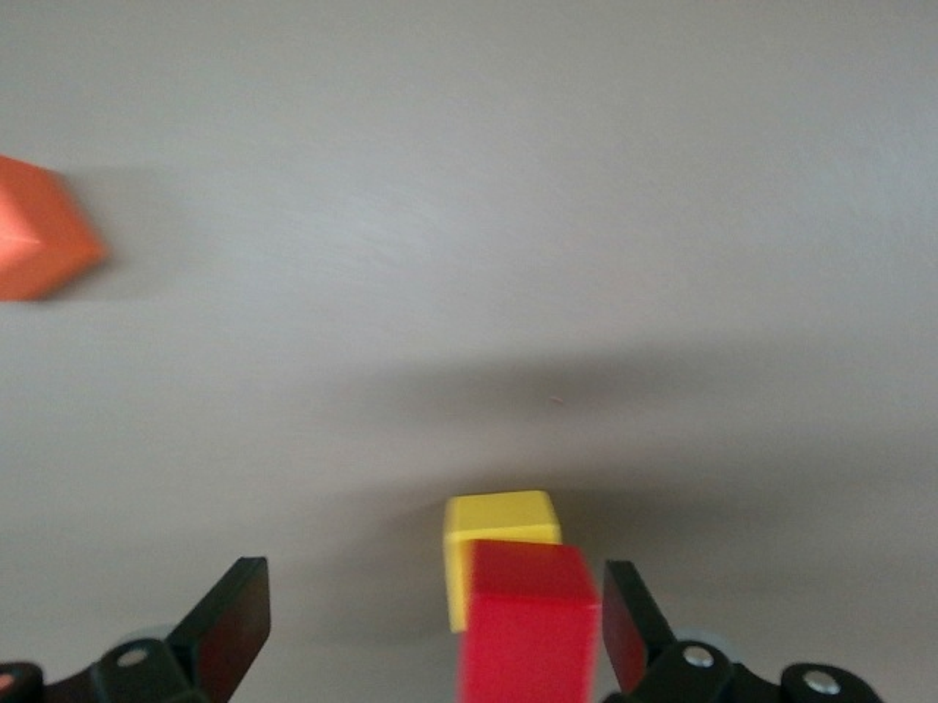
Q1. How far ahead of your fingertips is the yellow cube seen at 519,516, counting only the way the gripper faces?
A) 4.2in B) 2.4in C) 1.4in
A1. A) 4.2in

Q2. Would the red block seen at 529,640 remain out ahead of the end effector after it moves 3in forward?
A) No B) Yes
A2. A) No

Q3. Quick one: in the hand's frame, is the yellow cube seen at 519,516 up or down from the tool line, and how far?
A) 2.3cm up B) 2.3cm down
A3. B) 2.3cm down

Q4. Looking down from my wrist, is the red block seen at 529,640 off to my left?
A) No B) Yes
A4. A) No

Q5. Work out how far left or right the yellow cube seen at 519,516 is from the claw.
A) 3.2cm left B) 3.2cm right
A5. B) 3.2cm right

